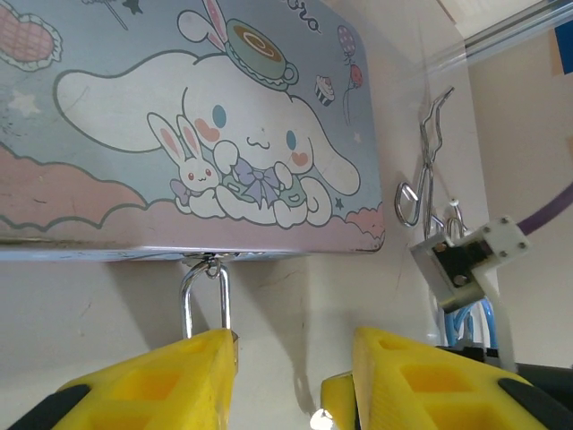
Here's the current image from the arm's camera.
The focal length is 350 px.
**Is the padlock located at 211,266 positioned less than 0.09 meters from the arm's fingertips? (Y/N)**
Y

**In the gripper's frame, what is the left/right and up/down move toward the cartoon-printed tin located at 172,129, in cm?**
Left 4 centimeters; up 5 centimeters

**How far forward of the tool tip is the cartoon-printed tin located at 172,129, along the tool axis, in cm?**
Approx. 4 centimeters

